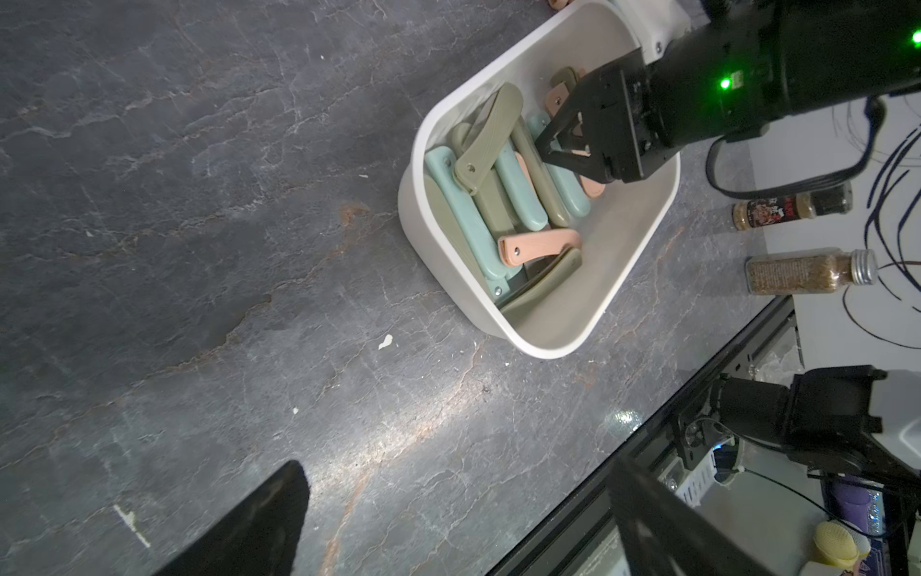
Operator check: the box @ [544, 352] left or right of TCP? Reply in plain English.
=> Horizontally, the box @ [544, 352] is offset from the gripper to the right.
fingertips to the box @ [544, 352], forward component along the gripper's axis only? Reply in plain English.
=> The forward offset of the box @ [544, 352] from the gripper's fingertips along the gripper's axis is 98 mm.
